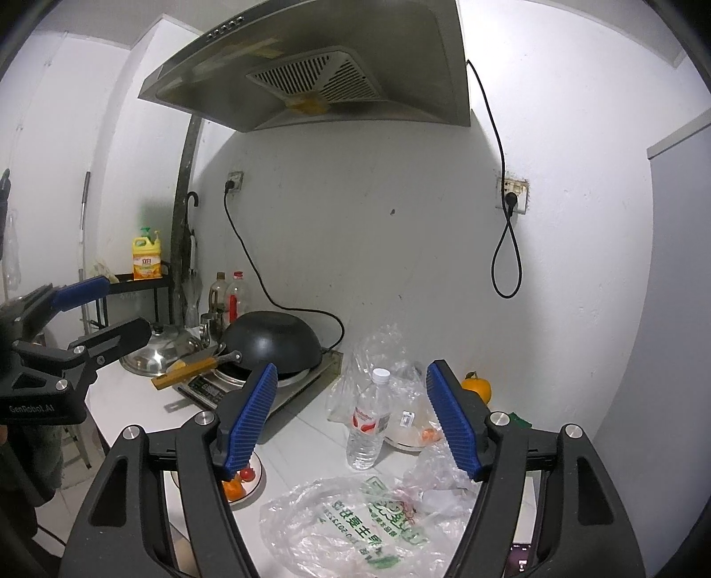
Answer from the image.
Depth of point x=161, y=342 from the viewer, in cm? 72.0 centimetres, roughly.
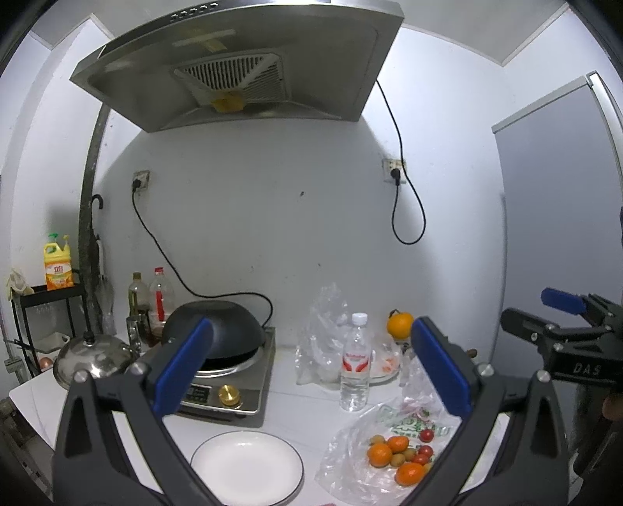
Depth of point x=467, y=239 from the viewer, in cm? 80.3 centimetres, roughly.
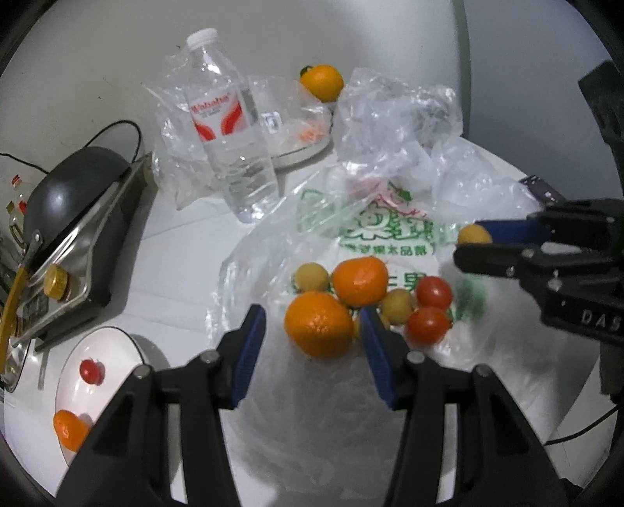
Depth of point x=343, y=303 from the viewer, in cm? 16.3 centimetres, roughly.
